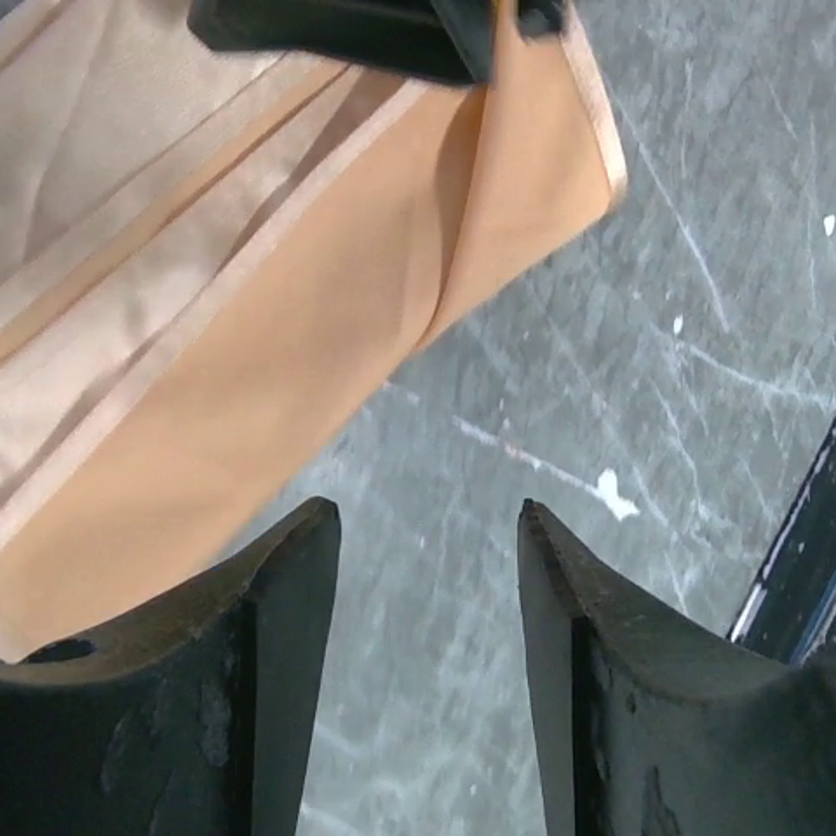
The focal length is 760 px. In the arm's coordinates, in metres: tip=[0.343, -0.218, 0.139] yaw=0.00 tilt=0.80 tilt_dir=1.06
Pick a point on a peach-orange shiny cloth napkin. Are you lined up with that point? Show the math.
Peach-orange shiny cloth napkin: pixel (86, 291)
Spot straight below the gripper: (274, 403)
Error right in the image ≈ -0.056 m
Error up in the image ≈ 0.038 m
Image right, in the arm's axes = (cos(yaw), sin(yaw)) = (cos(0.00), sin(0.00)) = (1.000, 0.000)
Image up, in the arm's axes = (-sin(yaw), cos(yaw)) = (0.000, 1.000)
Move = error right · image right + error up · image up = -0.056 · (1.000, 0.000) + 0.038 · (0.000, 1.000) = (-0.056, 0.038) m
Goal = tip + move = (0.343, -0.218) + (-0.056, 0.038) = (0.287, -0.180) m
Length of the move = √((-0.056)² + 0.038²) = 0.068 m
Lined up (within 0.02 m)? 0.068 ≥ 0.02, so no
